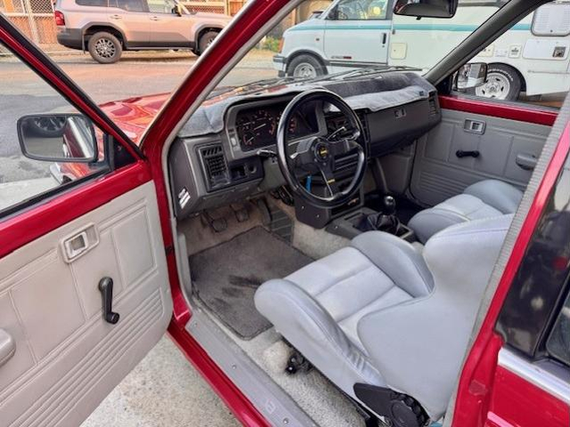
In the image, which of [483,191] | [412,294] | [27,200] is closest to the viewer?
[27,200]

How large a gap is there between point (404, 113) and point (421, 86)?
0.29 meters

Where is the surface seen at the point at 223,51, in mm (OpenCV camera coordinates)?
(-156, -416, 1077)

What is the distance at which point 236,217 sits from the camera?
109 inches

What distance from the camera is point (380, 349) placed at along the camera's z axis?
3.69ft

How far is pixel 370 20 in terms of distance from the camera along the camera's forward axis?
217 inches

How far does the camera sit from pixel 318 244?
8.68 ft

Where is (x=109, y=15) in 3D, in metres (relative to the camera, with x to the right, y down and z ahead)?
(-3.64, -4.10, 8.73)

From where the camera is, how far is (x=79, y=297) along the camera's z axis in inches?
46.1

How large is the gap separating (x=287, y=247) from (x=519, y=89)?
2962 millimetres

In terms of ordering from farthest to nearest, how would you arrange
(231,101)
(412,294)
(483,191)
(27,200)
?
(483,191)
(231,101)
(412,294)
(27,200)

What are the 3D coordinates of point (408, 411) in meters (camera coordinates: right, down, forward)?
(0.33, 0.53, 1.13)

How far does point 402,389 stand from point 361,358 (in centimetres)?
20

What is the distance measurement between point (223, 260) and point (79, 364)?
136 centimetres

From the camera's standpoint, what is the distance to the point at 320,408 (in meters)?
1.52

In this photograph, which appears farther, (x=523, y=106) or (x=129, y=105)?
(x=523, y=106)

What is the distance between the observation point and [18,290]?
3.19ft

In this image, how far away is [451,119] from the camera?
2807 millimetres

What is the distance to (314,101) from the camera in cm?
212

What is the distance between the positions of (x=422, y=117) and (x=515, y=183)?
692 millimetres

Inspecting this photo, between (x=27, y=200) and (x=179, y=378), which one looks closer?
(x=27, y=200)

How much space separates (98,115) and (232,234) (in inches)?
64.2

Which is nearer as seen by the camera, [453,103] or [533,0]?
[533,0]
